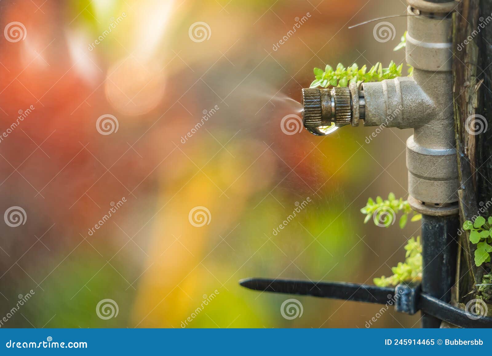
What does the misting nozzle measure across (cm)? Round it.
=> 1 centimetre.
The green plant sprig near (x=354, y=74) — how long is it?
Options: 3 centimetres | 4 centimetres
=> 3 centimetres
